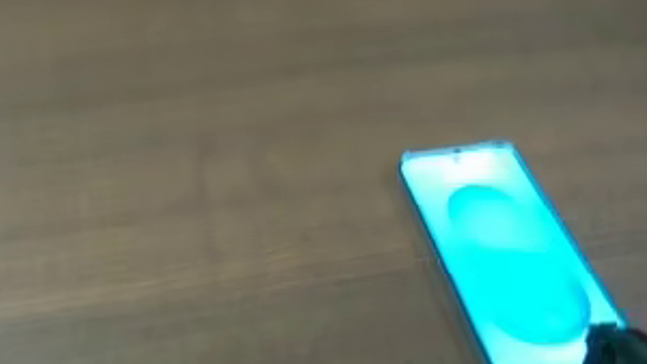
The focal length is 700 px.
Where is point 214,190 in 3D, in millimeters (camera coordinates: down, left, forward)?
(4, 58, 370)

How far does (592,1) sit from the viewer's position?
541 millimetres

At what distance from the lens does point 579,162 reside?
0.41 m

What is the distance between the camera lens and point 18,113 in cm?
39.5

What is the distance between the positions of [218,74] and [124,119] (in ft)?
0.23

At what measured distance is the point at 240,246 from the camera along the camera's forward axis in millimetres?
347

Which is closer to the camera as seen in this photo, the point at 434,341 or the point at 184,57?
the point at 434,341

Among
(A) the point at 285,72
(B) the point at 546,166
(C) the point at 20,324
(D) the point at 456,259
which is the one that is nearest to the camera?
(C) the point at 20,324

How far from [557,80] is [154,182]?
0.27m

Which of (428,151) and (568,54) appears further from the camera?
(568,54)

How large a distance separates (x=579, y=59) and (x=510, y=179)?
0.15 metres

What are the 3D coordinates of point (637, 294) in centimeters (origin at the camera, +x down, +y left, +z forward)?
(5.3, -14.9, 35.2)

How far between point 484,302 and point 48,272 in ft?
0.66

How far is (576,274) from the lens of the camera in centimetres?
34.9

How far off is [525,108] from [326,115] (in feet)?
0.41

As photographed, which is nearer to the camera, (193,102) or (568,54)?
(193,102)

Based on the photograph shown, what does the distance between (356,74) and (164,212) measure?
0.537 feet

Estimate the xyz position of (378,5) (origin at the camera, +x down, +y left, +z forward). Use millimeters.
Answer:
(-131, -40, 509)

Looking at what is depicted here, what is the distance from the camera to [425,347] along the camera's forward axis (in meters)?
0.32

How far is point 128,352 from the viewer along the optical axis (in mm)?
301

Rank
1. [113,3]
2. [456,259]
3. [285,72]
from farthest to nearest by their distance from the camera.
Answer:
[113,3] → [285,72] → [456,259]

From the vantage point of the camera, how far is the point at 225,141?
39.6 centimetres

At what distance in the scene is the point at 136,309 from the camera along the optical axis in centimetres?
31.6
